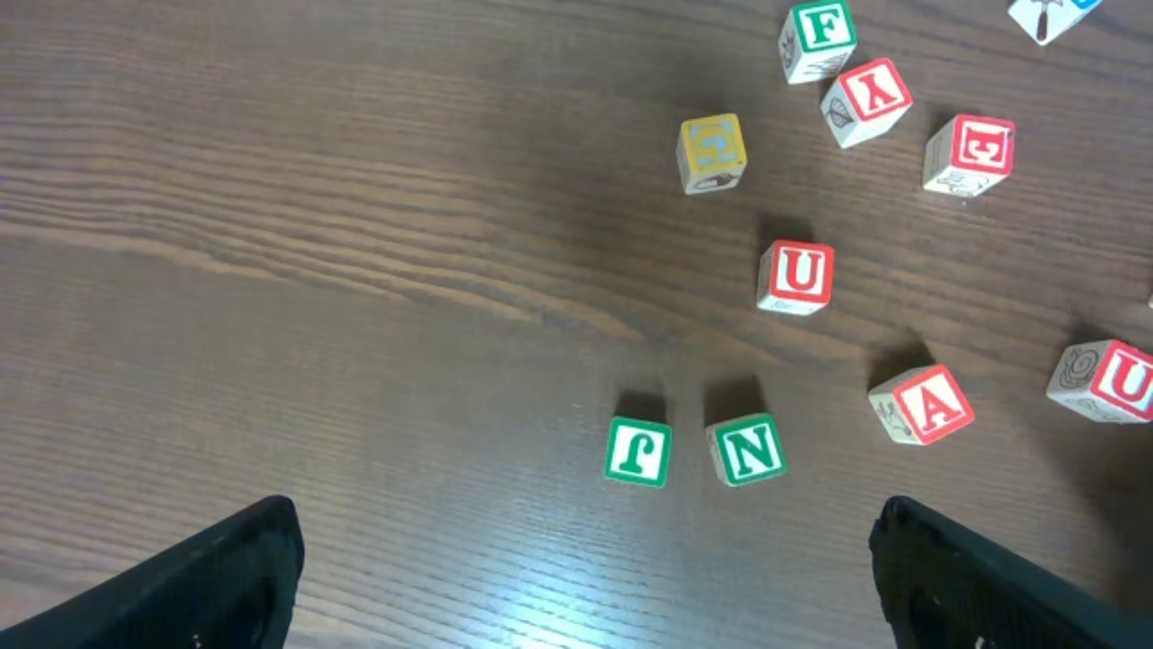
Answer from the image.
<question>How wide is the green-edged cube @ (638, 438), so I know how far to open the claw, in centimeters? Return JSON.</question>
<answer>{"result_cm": 3.1}</answer>
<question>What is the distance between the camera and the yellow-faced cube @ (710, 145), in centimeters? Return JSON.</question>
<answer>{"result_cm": 31.1}</answer>
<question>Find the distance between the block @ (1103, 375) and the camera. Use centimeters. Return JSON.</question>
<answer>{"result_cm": 27.7}</answer>
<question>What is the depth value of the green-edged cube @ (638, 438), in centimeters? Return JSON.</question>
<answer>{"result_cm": 28.8}</answer>
